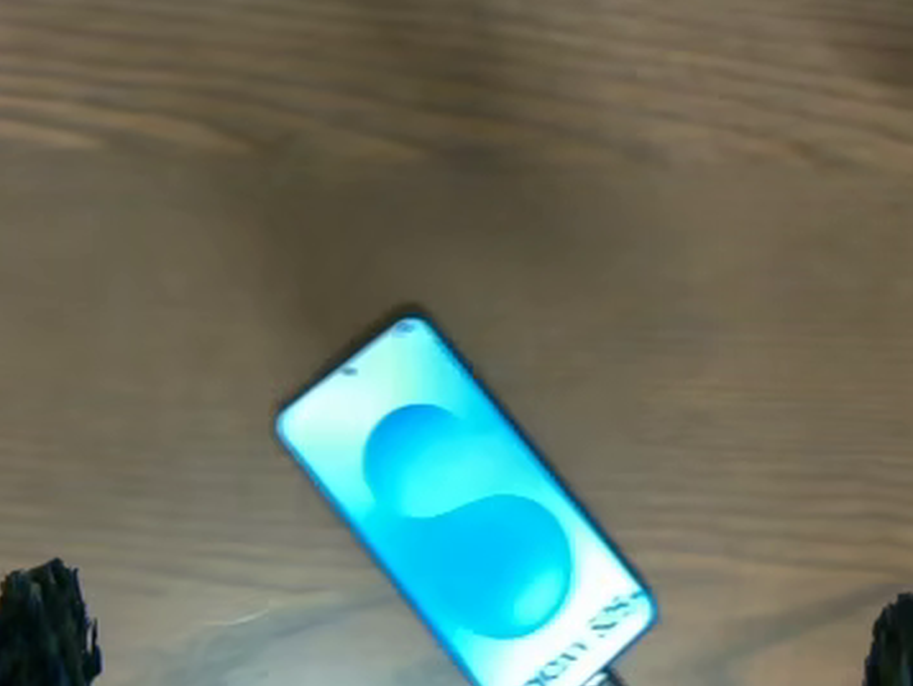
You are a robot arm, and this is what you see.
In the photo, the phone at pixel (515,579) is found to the right of the gripper.
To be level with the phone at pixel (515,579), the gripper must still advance 180 millimetres.
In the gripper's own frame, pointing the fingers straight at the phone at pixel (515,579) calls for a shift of 14 millimetres to the right and 151 millimetres down.
